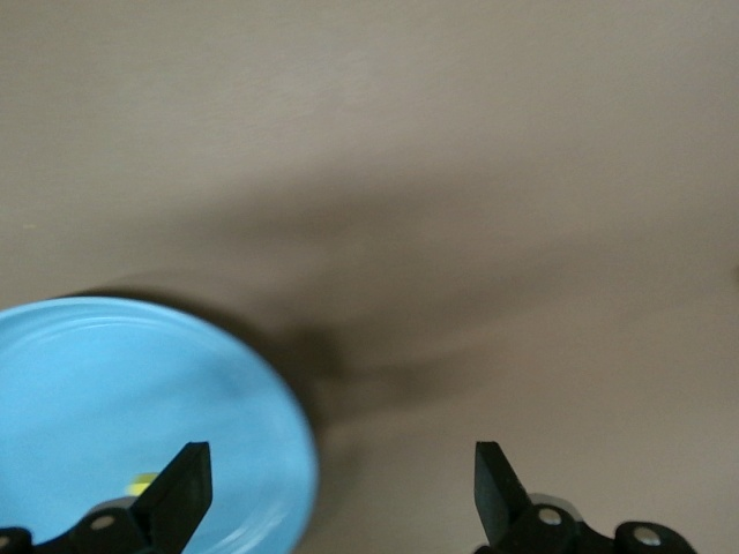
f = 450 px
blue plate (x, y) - (117, 381)
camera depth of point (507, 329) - 255 mm
